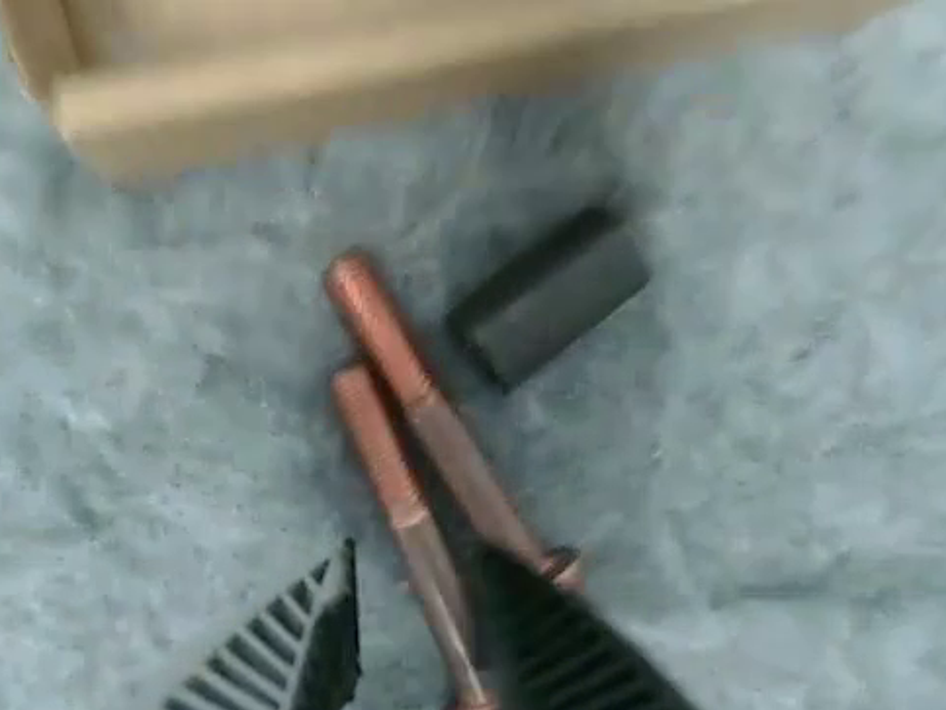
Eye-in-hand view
[request] What's the physical length of the loose sleeve? Measure in meters. Roughly is fine.
[reply] 0.03 m
